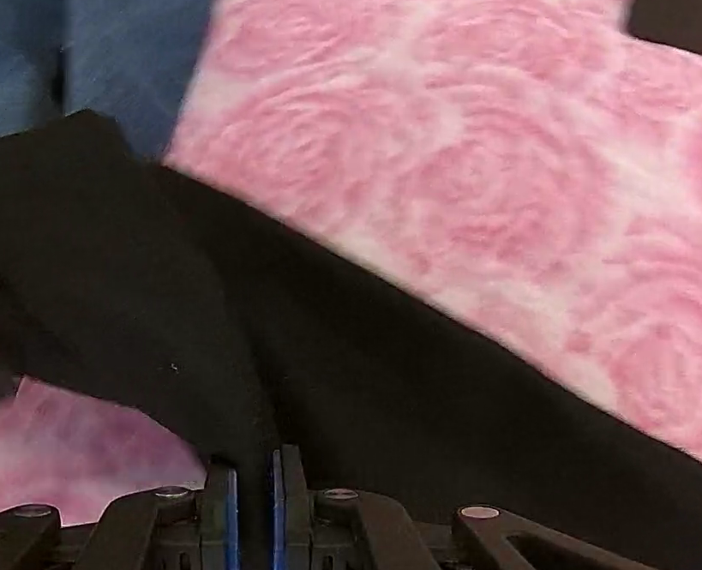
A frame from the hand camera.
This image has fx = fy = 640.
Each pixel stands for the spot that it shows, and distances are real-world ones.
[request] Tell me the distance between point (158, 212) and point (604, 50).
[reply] 12.4 inches
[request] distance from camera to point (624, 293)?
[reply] 10.2 inches
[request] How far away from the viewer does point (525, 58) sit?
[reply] 14.5 inches
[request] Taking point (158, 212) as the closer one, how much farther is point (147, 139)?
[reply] 7.2 inches
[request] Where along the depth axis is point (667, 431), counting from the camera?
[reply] 8.5 inches
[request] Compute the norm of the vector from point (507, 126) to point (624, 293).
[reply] 4.7 inches
